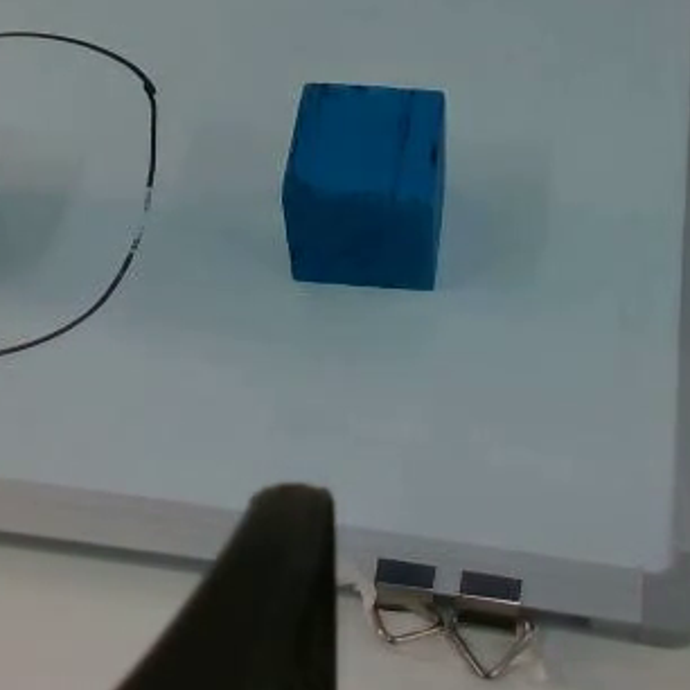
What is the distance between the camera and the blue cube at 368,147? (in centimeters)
44.0
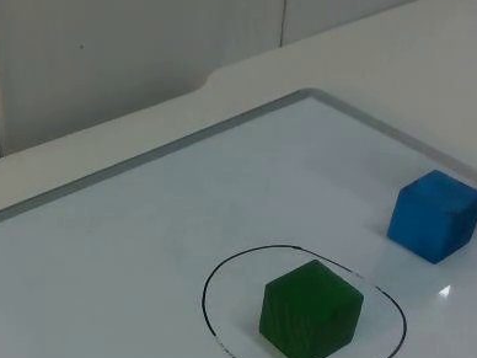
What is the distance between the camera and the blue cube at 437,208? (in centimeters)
58.5
